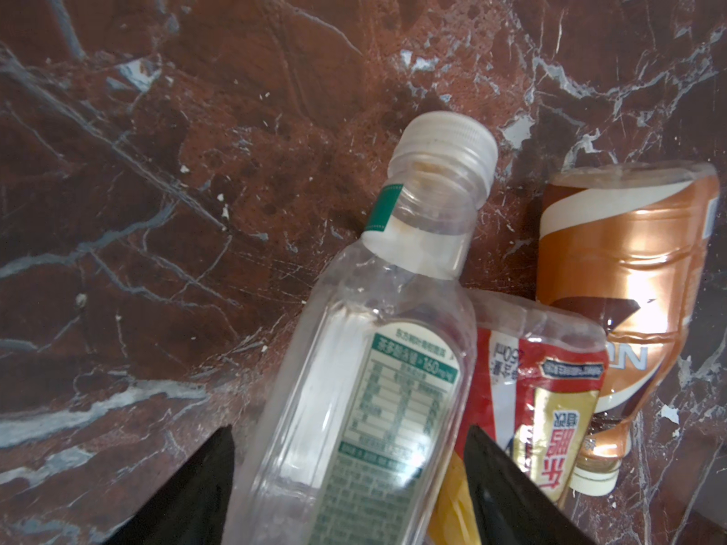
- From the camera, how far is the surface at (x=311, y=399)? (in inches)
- Approximately 3.2 inches.
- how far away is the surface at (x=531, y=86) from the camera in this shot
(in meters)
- Approximately 0.166 meters.
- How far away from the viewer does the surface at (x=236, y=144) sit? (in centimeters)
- Approximately 11.9 centimeters.
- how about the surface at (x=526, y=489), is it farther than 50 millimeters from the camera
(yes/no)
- Yes.
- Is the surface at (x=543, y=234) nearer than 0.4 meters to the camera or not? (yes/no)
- Yes.
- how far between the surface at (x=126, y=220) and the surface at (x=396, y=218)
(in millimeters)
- Approximately 99 millimeters.
